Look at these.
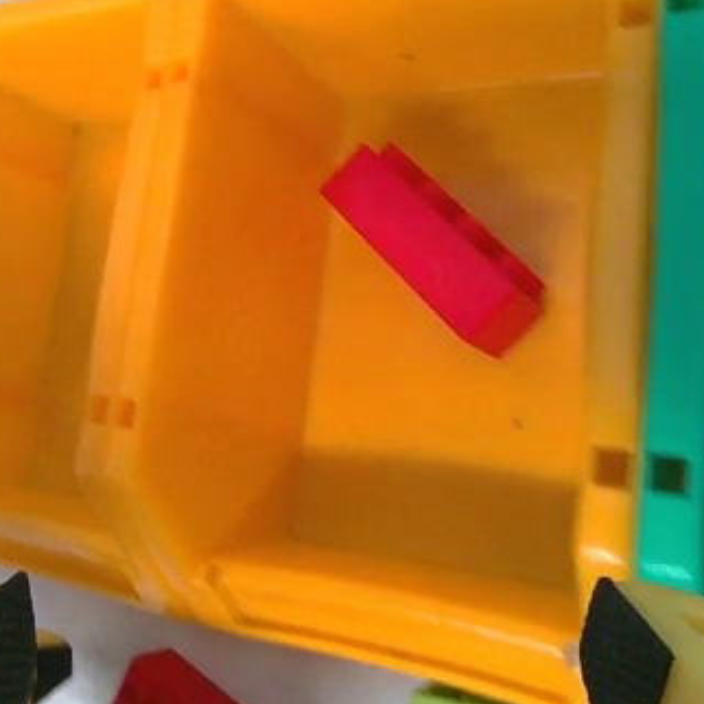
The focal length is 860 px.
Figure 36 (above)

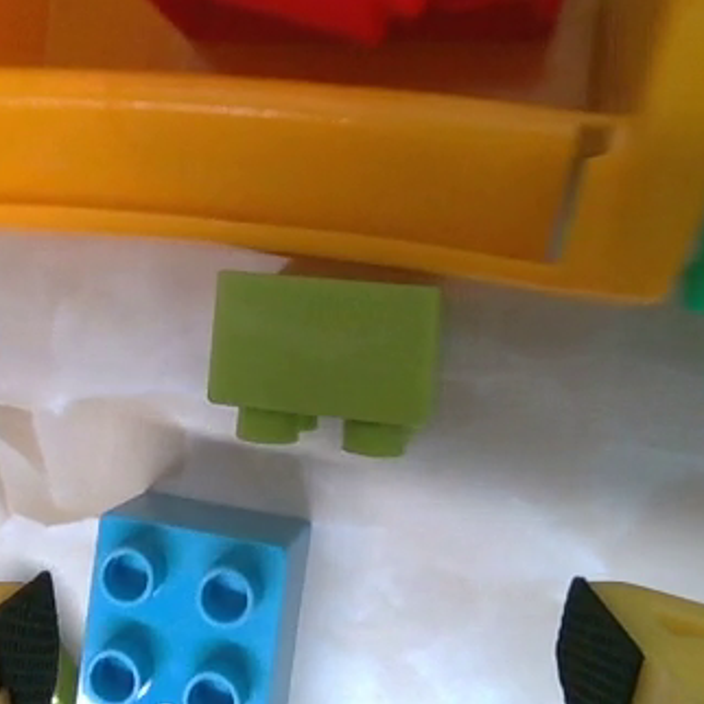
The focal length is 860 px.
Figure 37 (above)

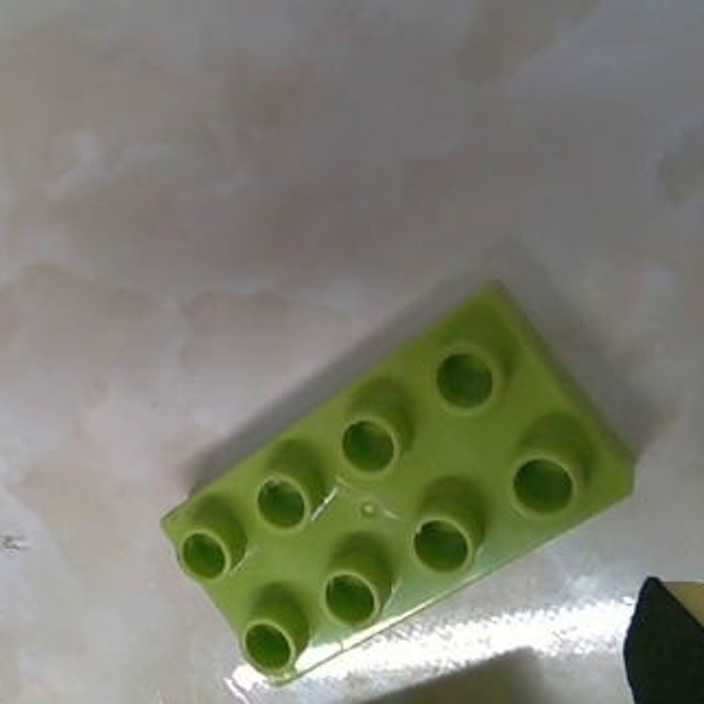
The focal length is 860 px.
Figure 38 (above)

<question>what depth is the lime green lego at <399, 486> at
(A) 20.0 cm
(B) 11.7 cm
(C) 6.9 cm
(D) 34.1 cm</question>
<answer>B</answer>
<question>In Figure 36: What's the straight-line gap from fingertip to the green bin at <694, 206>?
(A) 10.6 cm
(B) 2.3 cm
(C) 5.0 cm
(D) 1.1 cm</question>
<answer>A</answer>
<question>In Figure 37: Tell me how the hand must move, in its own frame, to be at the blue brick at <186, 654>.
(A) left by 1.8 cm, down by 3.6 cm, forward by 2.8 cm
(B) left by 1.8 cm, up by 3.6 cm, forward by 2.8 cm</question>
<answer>A</answer>
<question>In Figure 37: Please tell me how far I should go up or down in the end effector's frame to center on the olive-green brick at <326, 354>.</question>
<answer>Up by 1.4 cm</answer>
